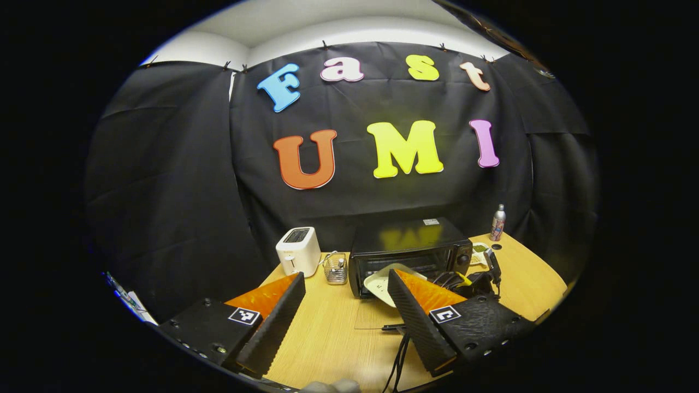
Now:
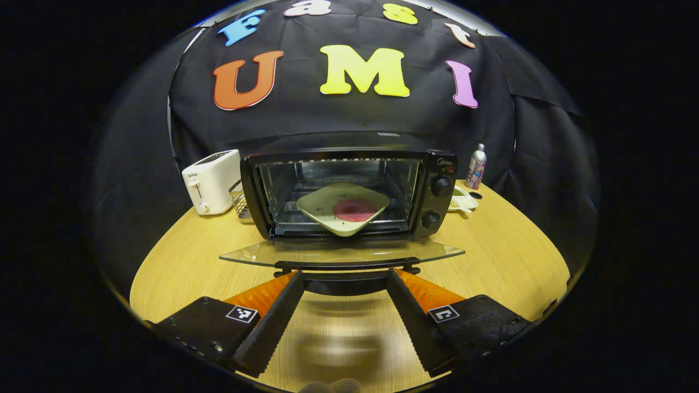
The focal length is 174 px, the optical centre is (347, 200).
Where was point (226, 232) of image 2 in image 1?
[317, 293]
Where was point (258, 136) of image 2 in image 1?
[327, 214]
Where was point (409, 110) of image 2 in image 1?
[443, 183]
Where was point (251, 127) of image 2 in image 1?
[321, 206]
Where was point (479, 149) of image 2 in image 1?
[500, 210]
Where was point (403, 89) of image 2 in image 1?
[438, 165]
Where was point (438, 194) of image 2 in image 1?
[461, 264]
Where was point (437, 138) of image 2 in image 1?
[466, 202]
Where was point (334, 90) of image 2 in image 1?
[385, 174]
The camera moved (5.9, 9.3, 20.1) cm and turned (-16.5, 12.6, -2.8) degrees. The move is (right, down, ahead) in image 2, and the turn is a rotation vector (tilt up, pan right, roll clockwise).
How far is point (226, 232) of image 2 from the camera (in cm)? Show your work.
Match in image 1: (317, 293)
Lens distortion: too large to triangulate
Depth ~ 31.6 cm
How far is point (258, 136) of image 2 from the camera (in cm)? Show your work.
Match in image 1: (327, 214)
Lens distortion: too large to triangulate
Depth ~ 50.7 cm
